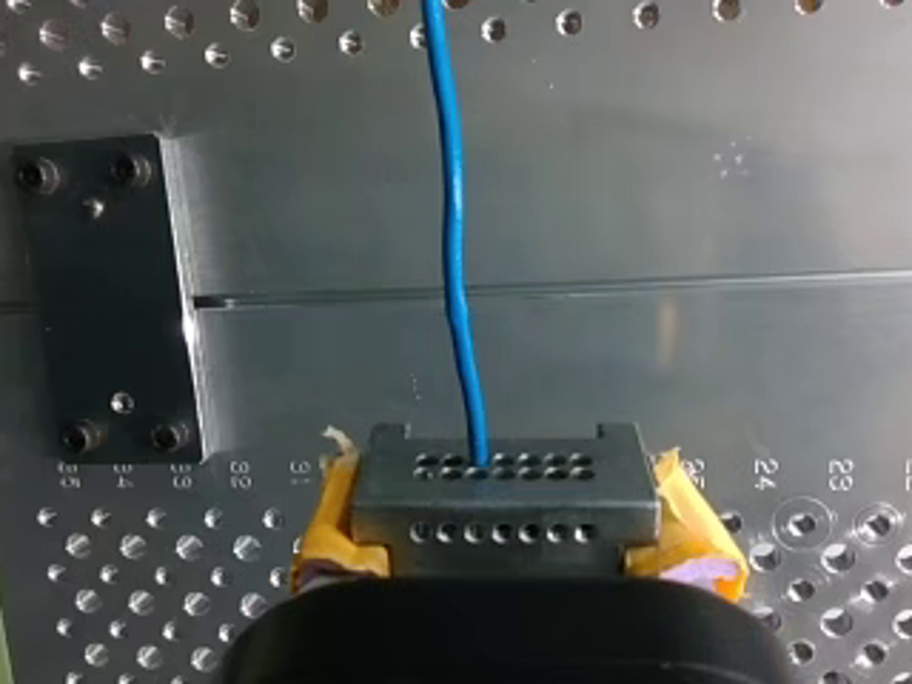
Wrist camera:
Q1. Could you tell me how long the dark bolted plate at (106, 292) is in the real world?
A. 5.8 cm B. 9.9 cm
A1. B. 9.9 cm

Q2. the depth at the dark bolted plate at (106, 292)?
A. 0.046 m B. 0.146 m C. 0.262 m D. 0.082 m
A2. C. 0.262 m

